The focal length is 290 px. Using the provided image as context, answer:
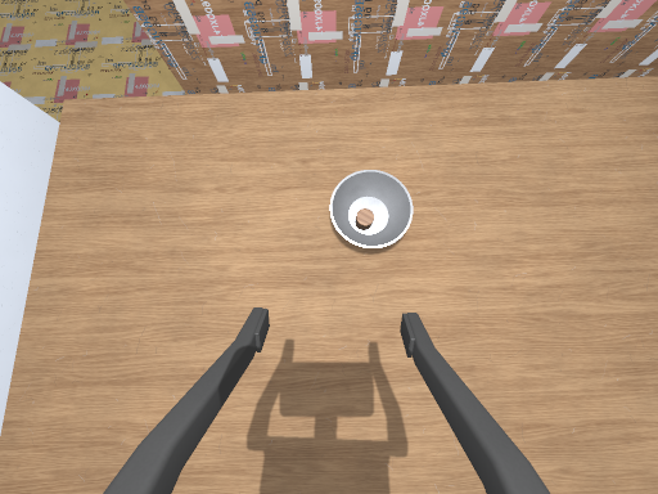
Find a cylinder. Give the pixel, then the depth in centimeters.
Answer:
(364, 219), 35.6 centimeters

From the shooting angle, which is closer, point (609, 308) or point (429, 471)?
point (429, 471)

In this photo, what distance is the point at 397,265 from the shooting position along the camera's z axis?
369 millimetres

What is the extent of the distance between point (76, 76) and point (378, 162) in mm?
1648

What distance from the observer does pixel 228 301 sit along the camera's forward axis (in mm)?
361

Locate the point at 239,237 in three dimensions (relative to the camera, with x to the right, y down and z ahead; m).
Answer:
(-0.118, -0.013, 0.379)

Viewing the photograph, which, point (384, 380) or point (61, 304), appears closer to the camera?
point (384, 380)

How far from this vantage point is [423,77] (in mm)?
809

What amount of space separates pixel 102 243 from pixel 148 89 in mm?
1250

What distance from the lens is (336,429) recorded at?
0.328 metres

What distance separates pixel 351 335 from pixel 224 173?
0.277 meters

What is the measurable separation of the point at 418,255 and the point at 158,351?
0.344 m

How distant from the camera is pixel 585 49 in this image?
2.420 feet

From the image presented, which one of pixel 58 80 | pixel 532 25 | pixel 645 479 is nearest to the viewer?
pixel 645 479

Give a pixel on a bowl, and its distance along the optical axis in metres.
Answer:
[377,198], 0.384 metres

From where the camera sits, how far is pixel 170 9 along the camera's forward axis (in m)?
0.604

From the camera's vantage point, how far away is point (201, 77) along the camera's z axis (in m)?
0.779

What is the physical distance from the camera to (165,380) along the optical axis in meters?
0.341

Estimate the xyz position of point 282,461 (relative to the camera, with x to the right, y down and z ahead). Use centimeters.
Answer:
(-5.3, 24.0, 32.2)
